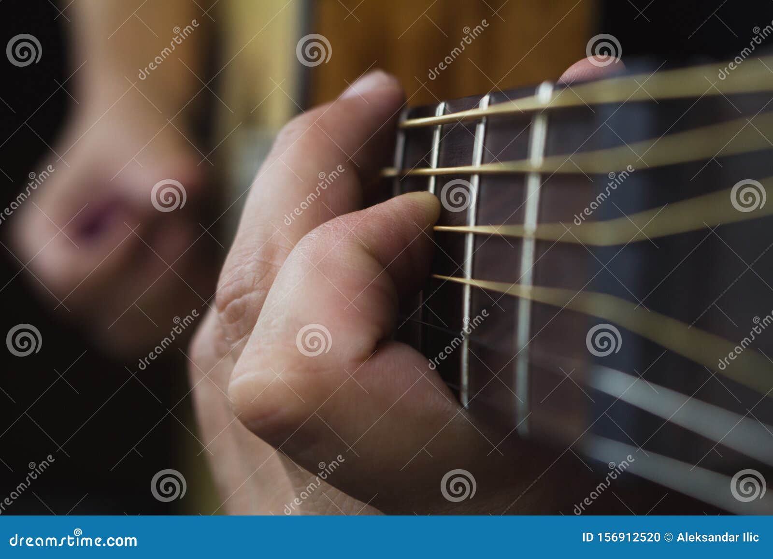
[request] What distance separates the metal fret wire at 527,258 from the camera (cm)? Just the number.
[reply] 11.2
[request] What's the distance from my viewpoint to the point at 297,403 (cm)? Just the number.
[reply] 12.8
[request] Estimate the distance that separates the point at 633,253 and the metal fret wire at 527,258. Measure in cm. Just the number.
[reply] 1.4
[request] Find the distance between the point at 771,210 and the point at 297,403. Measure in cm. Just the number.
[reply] 6.9
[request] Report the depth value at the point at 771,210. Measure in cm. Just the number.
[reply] 10.1
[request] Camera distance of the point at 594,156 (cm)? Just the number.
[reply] 10.4
